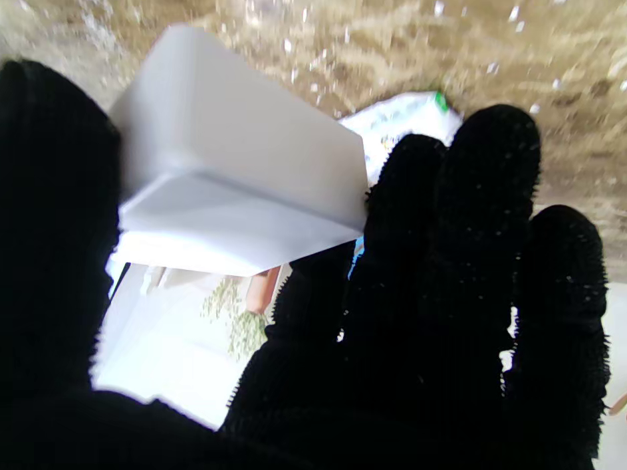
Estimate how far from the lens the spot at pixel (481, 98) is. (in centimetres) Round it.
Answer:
20 cm.
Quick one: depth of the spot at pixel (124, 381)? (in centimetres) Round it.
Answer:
107 cm.
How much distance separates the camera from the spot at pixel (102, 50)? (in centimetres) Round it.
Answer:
26 cm.
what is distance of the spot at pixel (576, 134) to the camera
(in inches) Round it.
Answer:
8 in.
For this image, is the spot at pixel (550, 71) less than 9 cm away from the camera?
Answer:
No.
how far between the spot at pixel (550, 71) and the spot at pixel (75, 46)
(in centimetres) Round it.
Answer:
30 cm.
